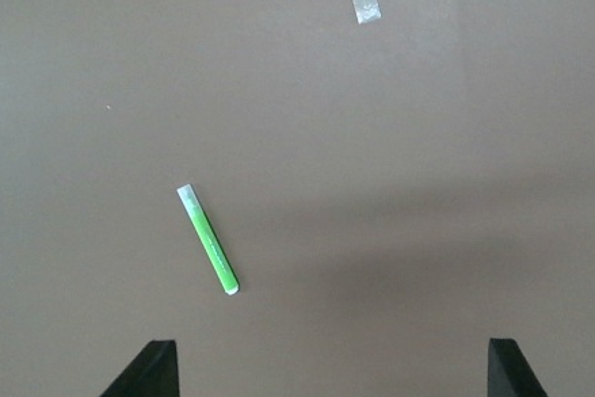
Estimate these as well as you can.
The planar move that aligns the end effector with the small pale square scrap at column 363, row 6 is 0 inches right and 7 inches up.
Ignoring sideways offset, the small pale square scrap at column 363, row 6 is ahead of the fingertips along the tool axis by 15 inches.
